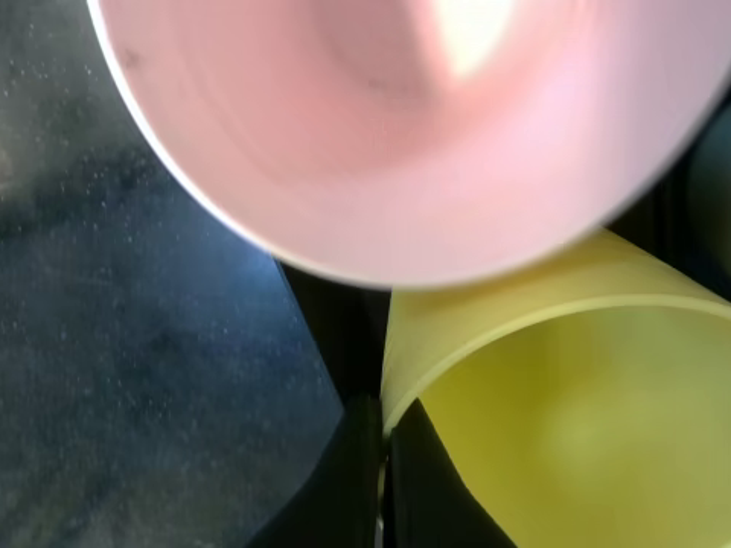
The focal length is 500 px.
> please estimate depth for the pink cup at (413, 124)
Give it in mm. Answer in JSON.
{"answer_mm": 127}
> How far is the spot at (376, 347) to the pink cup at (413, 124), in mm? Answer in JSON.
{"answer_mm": 90}
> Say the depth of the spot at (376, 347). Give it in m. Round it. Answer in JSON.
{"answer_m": 0.19}
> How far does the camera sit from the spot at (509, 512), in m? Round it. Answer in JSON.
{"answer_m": 0.12}
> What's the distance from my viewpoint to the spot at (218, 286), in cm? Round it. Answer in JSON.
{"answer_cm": 18}
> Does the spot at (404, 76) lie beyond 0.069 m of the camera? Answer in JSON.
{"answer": true}
